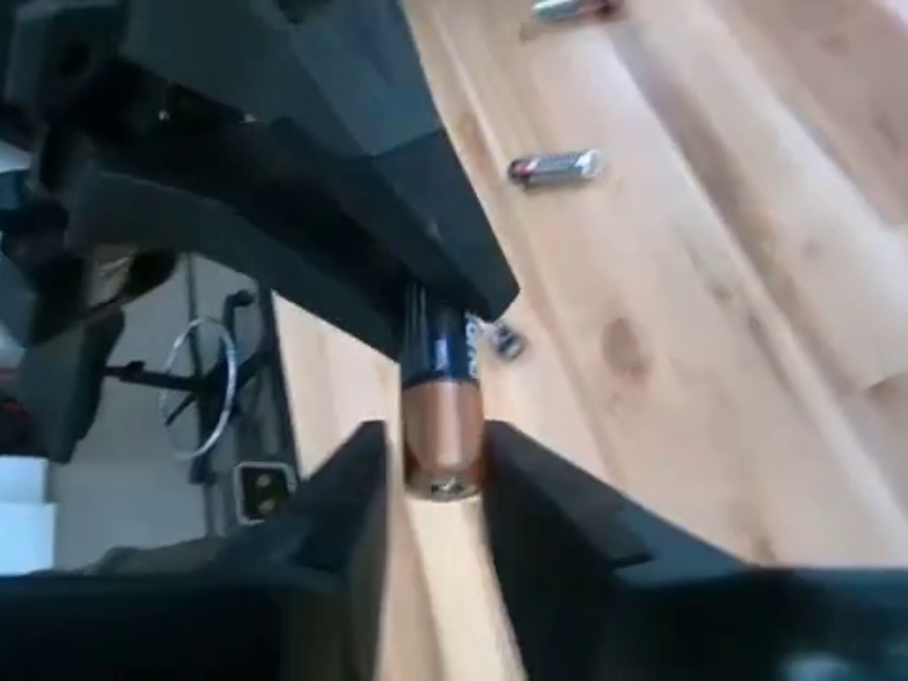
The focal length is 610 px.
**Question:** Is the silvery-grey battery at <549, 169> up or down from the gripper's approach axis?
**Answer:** It's up.

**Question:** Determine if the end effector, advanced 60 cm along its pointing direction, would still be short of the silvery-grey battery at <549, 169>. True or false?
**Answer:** False

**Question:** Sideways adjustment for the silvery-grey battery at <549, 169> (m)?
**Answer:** My estimate is 0.082 m to the right.

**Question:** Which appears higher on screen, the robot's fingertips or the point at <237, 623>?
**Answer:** The robot's fingertips are higher in the picture.

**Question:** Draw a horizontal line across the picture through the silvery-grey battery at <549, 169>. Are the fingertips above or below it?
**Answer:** The fingertips appear below the silvery-grey battery at <549, 169> in the picture.

